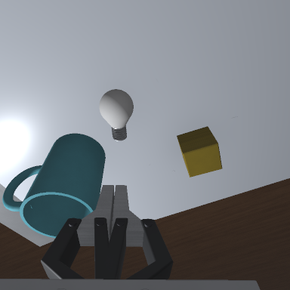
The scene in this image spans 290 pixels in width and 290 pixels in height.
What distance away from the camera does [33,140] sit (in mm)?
257

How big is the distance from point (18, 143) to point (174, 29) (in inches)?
8.93

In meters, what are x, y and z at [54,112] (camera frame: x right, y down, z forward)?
(-0.106, -0.039, 0.238)

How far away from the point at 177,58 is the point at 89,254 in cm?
219.9

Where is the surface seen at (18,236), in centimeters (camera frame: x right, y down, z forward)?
(-111.7, 80.8, 177.1)

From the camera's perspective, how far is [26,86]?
21.8cm

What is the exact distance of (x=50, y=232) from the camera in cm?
21.4

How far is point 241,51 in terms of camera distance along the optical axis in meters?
0.214

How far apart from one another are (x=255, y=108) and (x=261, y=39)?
2.98 inches

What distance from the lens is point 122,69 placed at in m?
0.215

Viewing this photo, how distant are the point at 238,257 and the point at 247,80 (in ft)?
7.896

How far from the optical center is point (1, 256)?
76.38 inches

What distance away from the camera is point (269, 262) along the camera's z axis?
2230mm

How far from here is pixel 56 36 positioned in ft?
0.636

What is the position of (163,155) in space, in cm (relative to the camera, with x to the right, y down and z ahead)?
(2.4, 1.4, 28.4)

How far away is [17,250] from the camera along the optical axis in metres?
1.899

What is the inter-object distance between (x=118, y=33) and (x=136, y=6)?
0.028 m

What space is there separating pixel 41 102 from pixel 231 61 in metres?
0.209
